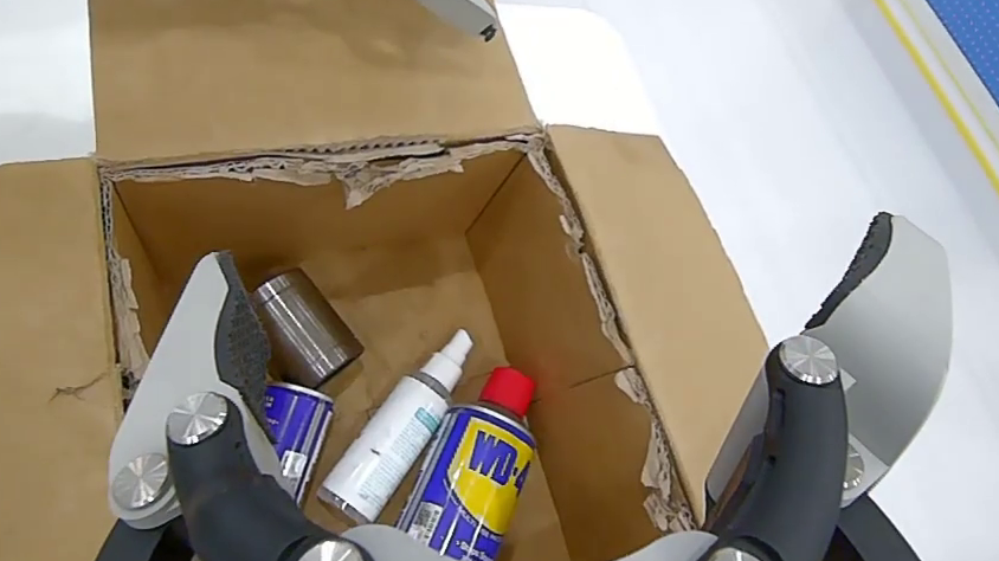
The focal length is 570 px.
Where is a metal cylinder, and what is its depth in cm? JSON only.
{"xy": [311, 340], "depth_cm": 35.5}
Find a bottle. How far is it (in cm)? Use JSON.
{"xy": [365, 478], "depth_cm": 34.1}
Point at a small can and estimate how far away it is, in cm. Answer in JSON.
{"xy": [459, 514], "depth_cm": 32.7}
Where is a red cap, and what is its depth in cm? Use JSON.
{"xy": [507, 387], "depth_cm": 38.9}
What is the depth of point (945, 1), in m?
2.46
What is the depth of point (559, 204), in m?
0.34
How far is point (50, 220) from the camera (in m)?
0.23
